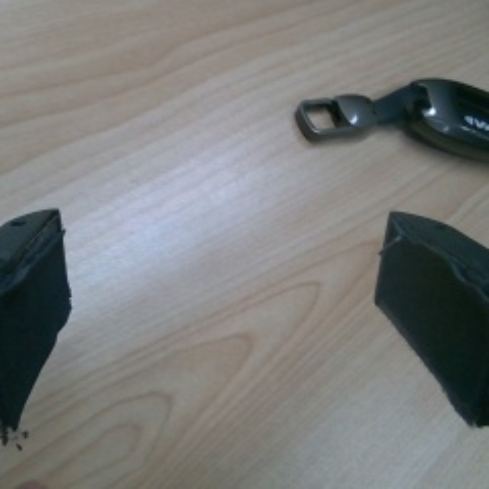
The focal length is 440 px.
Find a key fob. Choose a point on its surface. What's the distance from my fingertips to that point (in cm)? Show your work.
Where the fingertips would meet: at (215, 225), depth ≈ 10.8 cm
Key fob: at (465, 121), depth ≈ 22.3 cm
Ahead = object depth - fingertip depth = 22.3 - 10.8 = 11.5 cm
Right of the fingertips ≈ 13.2 cm
Down from the fingertips ≈ -5.8 cm
Straight-line distance = √(ahead² + right² + down²) = √(11.5² + 13.2² + (-5.8)²) = 18.4 cm
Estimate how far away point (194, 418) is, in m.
0.15
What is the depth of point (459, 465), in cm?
16.8
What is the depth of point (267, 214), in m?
0.19
